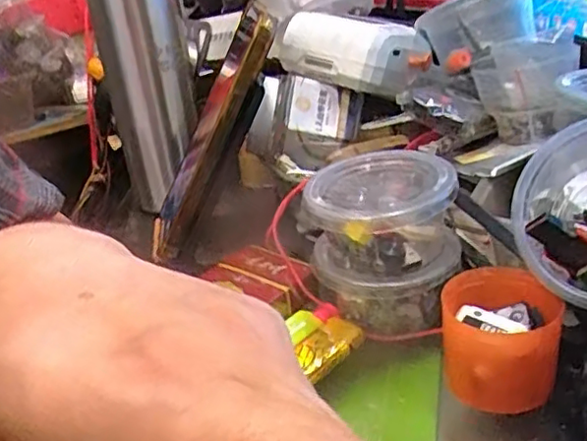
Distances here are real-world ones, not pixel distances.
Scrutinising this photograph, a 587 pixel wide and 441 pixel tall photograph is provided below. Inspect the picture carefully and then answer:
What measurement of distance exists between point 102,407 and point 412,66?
0.348 m

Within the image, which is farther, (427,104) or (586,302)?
(427,104)

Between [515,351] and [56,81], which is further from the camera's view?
[56,81]

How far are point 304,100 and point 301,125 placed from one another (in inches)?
0.68

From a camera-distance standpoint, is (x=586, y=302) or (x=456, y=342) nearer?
(x=586, y=302)

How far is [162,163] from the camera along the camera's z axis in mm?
511

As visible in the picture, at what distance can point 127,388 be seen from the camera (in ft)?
0.429

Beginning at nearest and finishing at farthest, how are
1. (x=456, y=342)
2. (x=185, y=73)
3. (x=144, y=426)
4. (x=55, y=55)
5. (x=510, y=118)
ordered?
(x=144, y=426), (x=456, y=342), (x=510, y=118), (x=185, y=73), (x=55, y=55)

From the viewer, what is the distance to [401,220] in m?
0.300

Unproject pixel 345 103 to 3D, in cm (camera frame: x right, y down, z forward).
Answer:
(3.5, -7.9, 42.2)

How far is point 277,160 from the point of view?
423 mm

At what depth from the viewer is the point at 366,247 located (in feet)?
1.052

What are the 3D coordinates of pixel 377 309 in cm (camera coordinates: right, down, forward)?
(4.5, 4.8, 33.6)

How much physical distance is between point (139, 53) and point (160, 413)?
391mm

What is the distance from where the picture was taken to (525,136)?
383 mm

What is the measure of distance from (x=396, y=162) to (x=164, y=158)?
0.763ft

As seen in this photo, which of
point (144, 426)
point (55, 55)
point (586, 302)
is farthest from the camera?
point (55, 55)

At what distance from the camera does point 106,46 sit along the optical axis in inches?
18.53

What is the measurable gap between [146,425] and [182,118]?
0.401m

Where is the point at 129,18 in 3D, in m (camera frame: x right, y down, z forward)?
(-0.119, -0.147, 0.461)

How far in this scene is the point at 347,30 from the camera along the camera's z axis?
1.330 ft

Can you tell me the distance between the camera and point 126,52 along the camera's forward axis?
18.47 inches

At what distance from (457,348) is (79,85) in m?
0.747
